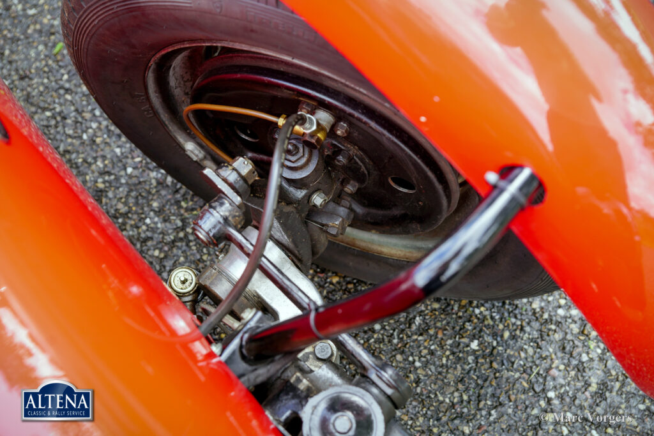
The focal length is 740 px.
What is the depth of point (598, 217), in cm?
73.1
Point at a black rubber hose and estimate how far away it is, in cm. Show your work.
Position in the image: (262, 226)
Opposite edges: (205, 334), (299, 115)
Span in the image = √((299 - 205)² + (334 - 115)²) = 238 px
Actual span ≈ 27.0 cm
Distance = focal length × actual span / span in the image = 740 × 27.0 / 238 = 83.9 cm
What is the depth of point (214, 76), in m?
0.968
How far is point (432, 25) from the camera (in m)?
0.734
